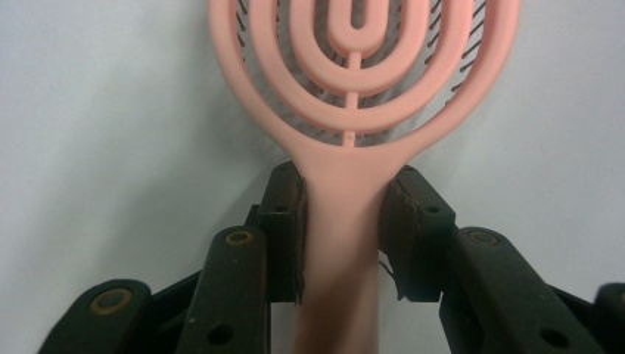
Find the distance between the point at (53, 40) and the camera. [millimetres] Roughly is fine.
110

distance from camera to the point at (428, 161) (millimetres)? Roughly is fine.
112

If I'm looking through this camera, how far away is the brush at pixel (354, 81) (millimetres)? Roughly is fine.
75

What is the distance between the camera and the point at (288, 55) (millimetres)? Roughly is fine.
94

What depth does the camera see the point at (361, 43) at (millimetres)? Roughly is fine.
76

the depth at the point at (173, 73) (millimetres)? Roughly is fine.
110

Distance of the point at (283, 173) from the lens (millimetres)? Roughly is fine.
85

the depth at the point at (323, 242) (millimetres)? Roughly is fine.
82

